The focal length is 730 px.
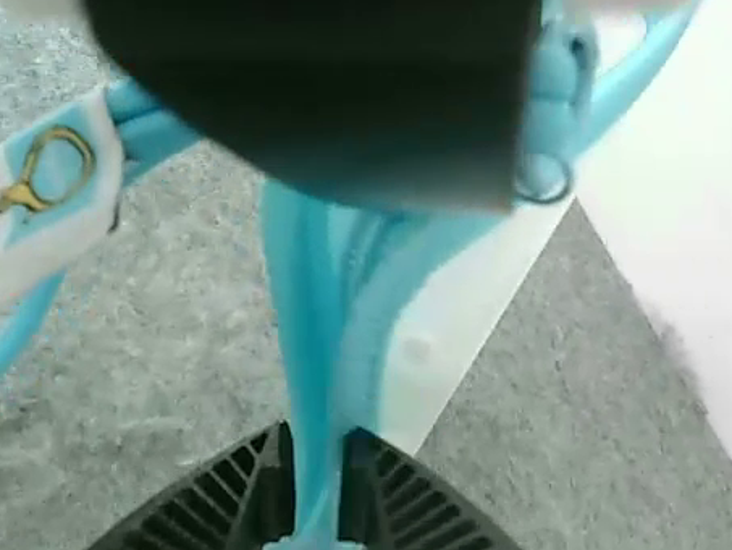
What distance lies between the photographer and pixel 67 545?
22.6 centimetres

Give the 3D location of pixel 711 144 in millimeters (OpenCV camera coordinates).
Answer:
(184, -69, 397)

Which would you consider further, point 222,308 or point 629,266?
point 629,266

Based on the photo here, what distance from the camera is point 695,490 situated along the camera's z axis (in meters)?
0.37

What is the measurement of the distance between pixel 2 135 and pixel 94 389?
0.11 m

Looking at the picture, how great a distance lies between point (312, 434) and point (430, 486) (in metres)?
0.03

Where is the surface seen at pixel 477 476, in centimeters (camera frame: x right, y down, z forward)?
(4.8, 8.7, 31.3)

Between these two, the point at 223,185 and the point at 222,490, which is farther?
the point at 223,185

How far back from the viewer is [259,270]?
1.017 feet

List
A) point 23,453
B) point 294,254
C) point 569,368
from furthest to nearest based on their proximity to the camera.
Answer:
point 569,368
point 23,453
point 294,254

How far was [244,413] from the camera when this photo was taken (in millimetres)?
275

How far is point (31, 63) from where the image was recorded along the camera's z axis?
0.30 meters

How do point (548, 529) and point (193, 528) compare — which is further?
point (548, 529)

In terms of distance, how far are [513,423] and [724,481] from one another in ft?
0.46

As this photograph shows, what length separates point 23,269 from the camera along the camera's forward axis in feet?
0.37

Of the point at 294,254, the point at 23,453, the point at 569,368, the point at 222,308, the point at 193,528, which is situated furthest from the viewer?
the point at 569,368

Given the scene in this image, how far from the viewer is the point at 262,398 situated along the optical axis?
11.10 inches

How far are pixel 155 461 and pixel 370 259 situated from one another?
0.16 m

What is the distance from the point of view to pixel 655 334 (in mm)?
419

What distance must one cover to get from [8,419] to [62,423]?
0.02 m

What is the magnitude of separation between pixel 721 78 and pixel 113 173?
36.9 centimetres

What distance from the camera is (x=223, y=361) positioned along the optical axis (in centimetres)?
28.2

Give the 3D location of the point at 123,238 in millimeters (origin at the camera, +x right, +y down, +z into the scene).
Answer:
(-95, -14, 287)
